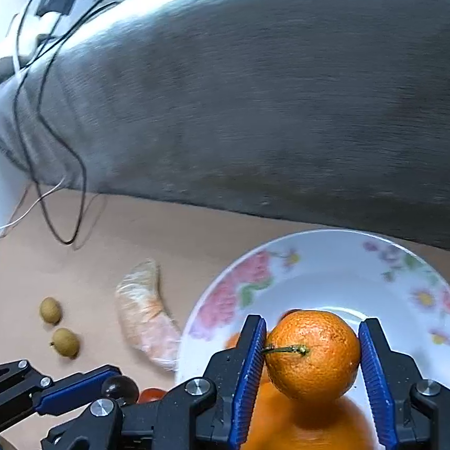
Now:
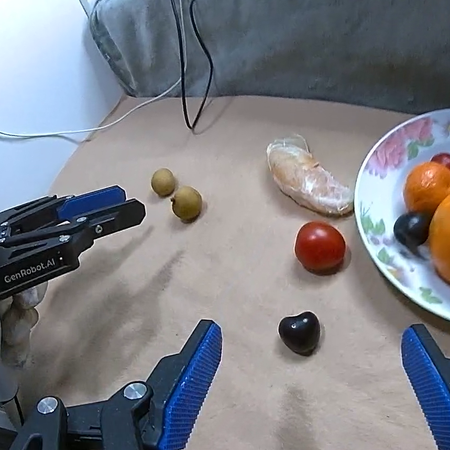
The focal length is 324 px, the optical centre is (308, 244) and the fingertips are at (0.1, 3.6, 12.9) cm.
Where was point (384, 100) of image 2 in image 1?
[240, 204]
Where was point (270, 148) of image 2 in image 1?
[118, 290]
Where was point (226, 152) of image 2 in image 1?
[97, 276]
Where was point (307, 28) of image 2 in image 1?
[137, 141]
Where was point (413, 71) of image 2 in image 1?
[255, 179]
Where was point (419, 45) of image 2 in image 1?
[250, 153]
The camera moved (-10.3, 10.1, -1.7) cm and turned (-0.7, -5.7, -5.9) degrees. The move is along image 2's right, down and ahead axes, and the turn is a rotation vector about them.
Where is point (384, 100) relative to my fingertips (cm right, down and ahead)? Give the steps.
Same point in image 1: (240, 204)
Lens distortion: too large to triangulate
Depth by eye: about 28.9 cm
Right of the camera: about 7.5 cm
Down from the camera: about -14.2 cm
From the fingertips = (right, down, depth) - fingertips = (7.5, -14.2, 28.9) - (0.1, 3.6, 12.9) = (7.4, -17.8, 16.0) cm
Would the fingertips close on that exact spot? no
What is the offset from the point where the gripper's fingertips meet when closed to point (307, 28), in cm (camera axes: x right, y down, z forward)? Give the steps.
Same point in image 1: (137, 141)
Lens distortion: too large to triangulate
Depth by eye: about 25.0 cm
Right of the camera: about -0.1 cm
Down from the camera: about -19.9 cm
From the fingertips = (right, down, depth) - fingertips = (-0.1, -19.9, 25.0) - (0.1, 3.6, 12.9) = (-0.2, -23.5, 12.1) cm
Would the fingertips close on that exact spot? no
